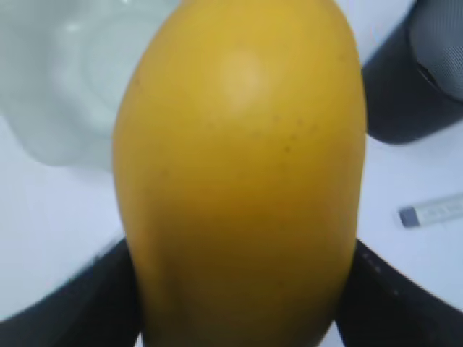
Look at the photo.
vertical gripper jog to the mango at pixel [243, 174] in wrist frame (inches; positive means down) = -1.8
